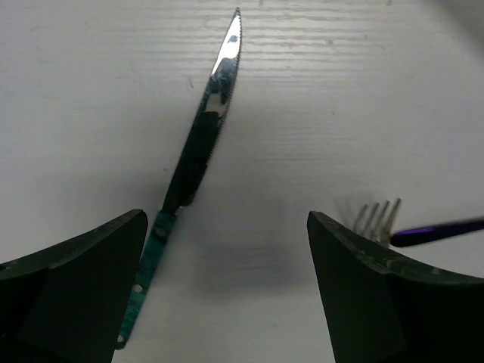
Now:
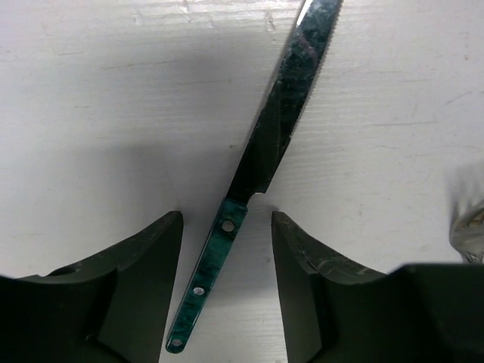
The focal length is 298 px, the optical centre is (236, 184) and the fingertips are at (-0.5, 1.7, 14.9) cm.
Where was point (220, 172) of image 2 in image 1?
[156, 189]
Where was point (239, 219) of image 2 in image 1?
[169, 226]
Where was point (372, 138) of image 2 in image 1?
[272, 169]
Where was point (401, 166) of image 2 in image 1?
[297, 191]
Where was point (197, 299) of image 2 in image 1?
[137, 296]
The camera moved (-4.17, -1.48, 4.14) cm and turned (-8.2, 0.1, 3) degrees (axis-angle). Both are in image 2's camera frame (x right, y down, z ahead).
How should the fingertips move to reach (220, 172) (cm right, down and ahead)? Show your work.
Match in image 1: (156, 189)
Lens distortion: small
Without the rotation = (156, 189) rotated by (8.2, -0.1, -3) degrees = (154, 150)
Disparity in x = 154 - 220 = -66 px
Pixels from centre = 154 - 236 = -82 px
Depth = (focal length * move right - pixels from centre * move ahead) / disparity = (298 * (-4.17) - (-82) * 4.14) / (-66) = (-1242.66 - (-339.48)) / (-66) = -903.18 / (-66) = 13.7 cm
Right of the camera = (x - centre x) * depth / focal length = (220 - 236) * 13.7 / 298 = -0.7 cm
Down from the camera = (y - centre y) * depth / focal length = (172 - 184) * 13.7 / 298 = -0.6 cm
Offset = (right, down, depth) - fingertips = (-0.7, -0.6, 13.7) - (-0.5, 1.7, 14.9) = (-0.2, -2.3, -1.2) cm
Between the fingers? no
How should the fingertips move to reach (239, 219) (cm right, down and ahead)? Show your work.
Match in image 1: (169, 226)
Lens distortion: small
Without the rotation = (169, 226) rotated by (8.2, -0.1, -3) degrees = (170, 187)
Disparity in x = 170 - 239 = -69 px
Pixels from centre = 170 - 236 = -66 px
Depth = (focal length * move right - pixels from centre * move ahead) / disparity = (298 * (-4.17) - (-66) * 4.14) / (-69) = (-1242.66 - (-273.24)) / (-69) = -969.42 / (-69) = 14.0 cm
Right of the camera = (x - centre x) * depth / focal length = (239 - 236) * 14.0 / 298 = 0.1 cm
Down from the camera = (y - centre y) * depth / focal length = (219 - 184) * 14.0 / 298 = 1.6 cm
Offset = (right, down, depth) - fingertips = (0.1, 1.6, 14.0) - (-0.5, 1.7, 14.9) = (0.6, -0.1, -0.9) cm
Between the fingers? yes
